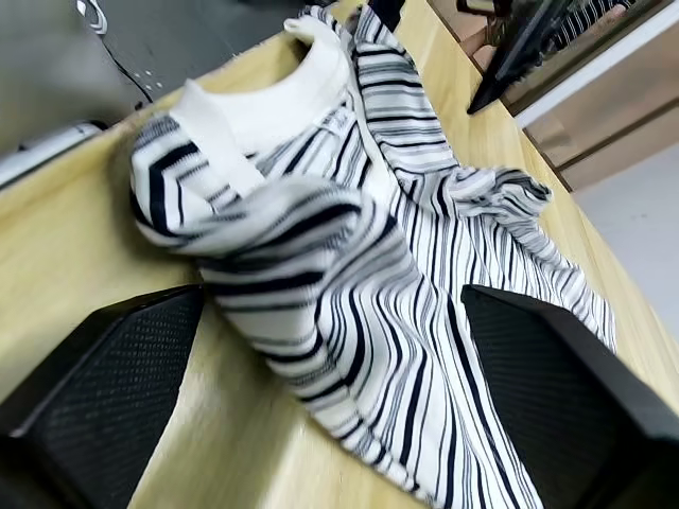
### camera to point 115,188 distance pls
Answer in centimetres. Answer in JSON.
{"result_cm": 9}

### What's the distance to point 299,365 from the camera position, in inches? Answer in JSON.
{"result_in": 4}

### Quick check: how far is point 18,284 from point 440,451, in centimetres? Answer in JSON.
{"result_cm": 14}

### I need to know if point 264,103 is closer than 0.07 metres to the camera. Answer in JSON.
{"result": false}

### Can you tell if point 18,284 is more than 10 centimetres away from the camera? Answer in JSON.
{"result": false}

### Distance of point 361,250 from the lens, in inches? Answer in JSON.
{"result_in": 4}

